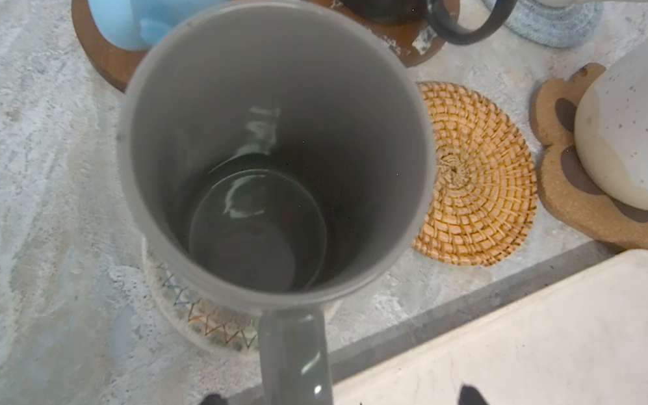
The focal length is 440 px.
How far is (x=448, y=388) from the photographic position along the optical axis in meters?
0.219

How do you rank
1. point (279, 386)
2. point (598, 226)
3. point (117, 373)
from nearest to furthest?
point (279, 386) < point (117, 373) < point (598, 226)

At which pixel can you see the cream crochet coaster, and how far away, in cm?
(194, 311), 20.2 cm

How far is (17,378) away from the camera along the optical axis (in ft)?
0.620

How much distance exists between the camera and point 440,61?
0.281 metres

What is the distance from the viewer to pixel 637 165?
0.752ft

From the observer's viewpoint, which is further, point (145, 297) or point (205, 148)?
point (145, 297)

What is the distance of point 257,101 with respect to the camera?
16.4 cm

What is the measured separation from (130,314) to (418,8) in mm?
218

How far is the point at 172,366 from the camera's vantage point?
202 millimetres

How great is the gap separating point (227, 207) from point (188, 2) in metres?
0.091

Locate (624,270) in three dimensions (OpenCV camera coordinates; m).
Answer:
(0.177, 0.036, 0.257)

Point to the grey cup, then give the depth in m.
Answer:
[273, 142], 0.195 m

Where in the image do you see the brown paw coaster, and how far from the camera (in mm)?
(554, 169), 265 mm

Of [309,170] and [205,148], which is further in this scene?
[309,170]

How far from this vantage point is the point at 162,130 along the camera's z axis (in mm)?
127

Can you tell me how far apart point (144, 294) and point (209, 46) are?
0.126 metres

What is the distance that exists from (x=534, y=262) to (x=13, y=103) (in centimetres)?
28.8

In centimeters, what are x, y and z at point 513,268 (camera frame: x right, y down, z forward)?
(10.7, 3.4, 24.8)

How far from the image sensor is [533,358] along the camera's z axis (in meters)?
0.232
